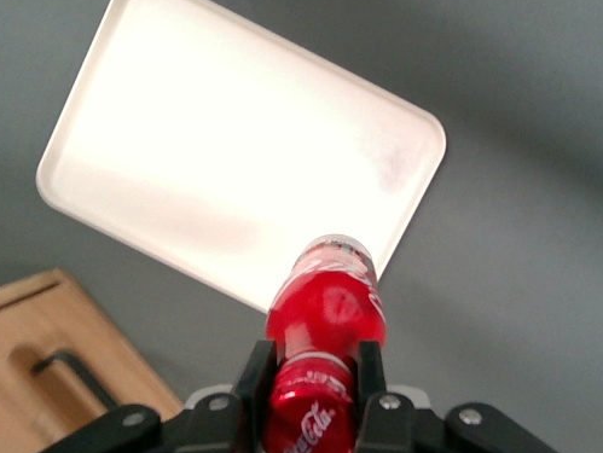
- real distance the cream-beige tray near (189, 170) to pixel (177, 233) (centimeters): 7.0
- the coke bottle near (324, 321) to pixel (447, 183) dist (centimeters): 36.6
- additional distance pixel (354, 68) beyond the coke bottle near (324, 321) (centimeters): 31.5
